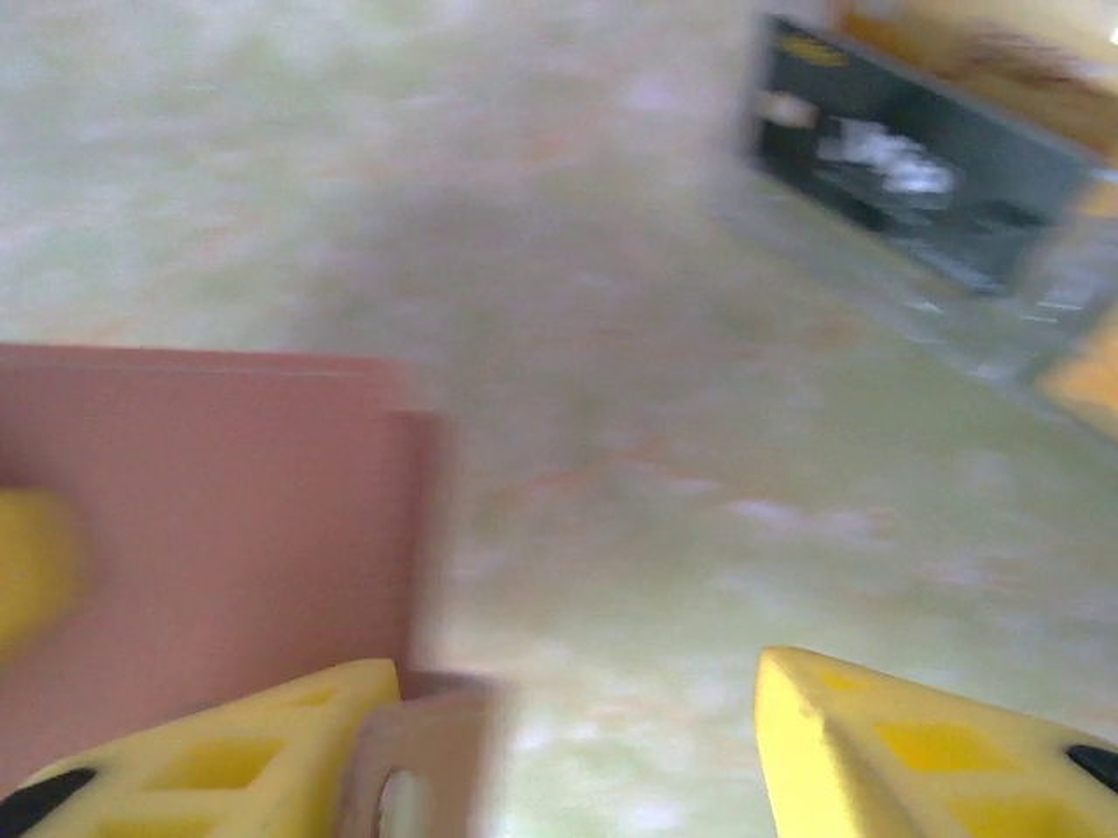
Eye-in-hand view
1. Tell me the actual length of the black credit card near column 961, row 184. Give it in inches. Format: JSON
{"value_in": 3.3}
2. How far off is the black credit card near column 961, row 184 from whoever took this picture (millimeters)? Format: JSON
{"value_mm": 167}
